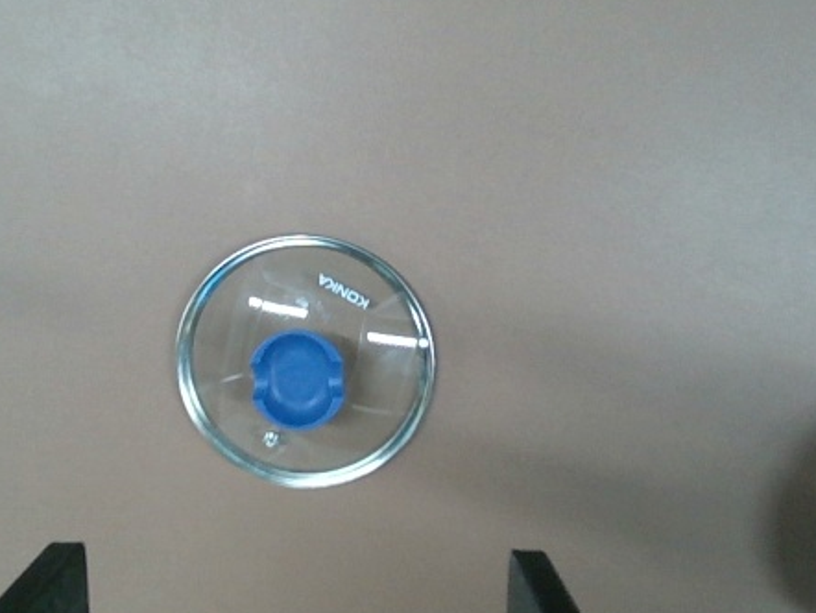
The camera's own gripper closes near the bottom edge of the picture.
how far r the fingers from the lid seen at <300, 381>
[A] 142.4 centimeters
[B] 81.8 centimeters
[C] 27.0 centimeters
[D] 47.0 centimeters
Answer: C
